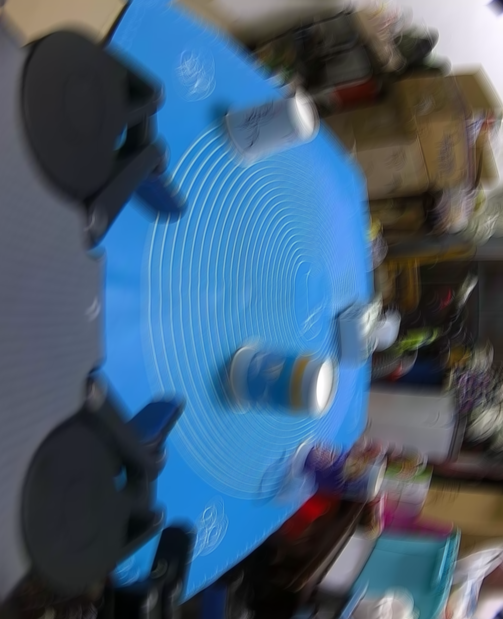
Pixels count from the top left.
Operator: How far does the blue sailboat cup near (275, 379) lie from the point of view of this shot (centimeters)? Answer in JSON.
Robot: {"result_cm": 23.1}
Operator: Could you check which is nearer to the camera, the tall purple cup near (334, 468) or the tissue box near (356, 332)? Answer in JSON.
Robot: {"result": "tall purple cup"}
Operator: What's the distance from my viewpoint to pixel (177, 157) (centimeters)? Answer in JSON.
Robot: {"result_cm": 20.3}
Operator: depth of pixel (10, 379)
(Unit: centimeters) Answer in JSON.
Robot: {"result_cm": 3.5}
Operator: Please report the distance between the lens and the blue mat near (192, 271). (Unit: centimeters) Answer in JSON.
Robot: {"result_cm": 22.3}
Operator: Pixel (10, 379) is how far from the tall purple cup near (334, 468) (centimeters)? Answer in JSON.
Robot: {"result_cm": 37.6}
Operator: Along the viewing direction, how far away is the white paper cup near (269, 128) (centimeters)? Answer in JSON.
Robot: {"result_cm": 22.5}
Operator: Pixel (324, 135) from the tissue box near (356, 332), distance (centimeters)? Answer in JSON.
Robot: {"result_cm": 36.4}
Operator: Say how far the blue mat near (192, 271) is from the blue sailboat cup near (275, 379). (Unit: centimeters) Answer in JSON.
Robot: {"result_cm": 10.9}
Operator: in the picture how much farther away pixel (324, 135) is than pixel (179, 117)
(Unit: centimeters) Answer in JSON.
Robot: {"result_cm": 25.5}
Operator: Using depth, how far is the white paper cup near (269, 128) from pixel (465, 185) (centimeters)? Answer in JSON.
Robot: {"result_cm": 120.1}
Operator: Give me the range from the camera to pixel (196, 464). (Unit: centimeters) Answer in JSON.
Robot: {"result_cm": 22.0}
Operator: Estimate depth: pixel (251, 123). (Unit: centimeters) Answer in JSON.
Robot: {"result_cm": 22.9}
